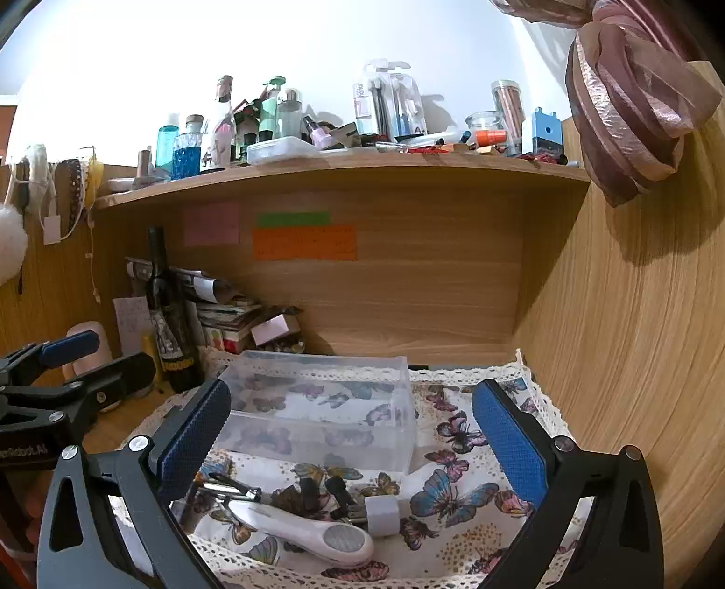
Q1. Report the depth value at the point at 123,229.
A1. It's about 42.1 centimetres away.

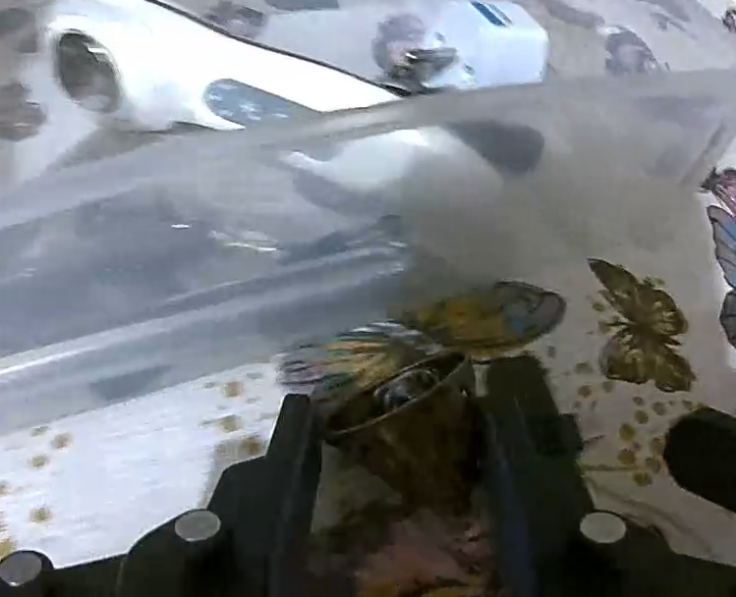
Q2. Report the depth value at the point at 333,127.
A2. It's about 8.5 centimetres away.

